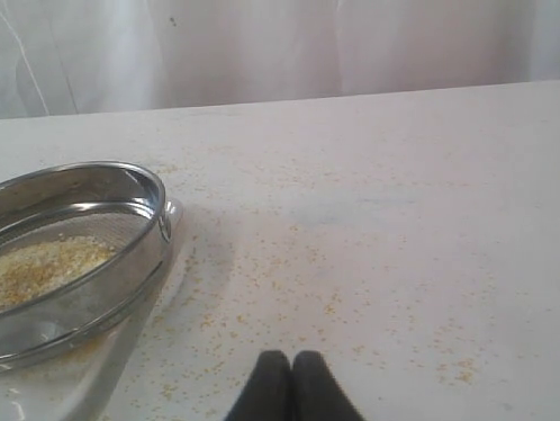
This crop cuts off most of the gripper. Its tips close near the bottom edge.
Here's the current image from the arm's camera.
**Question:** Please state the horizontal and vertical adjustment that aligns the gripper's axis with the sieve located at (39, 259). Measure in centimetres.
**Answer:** 18.3 to the left / 8.5 down

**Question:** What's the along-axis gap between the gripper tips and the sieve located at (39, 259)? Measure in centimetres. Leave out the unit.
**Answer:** 30.1

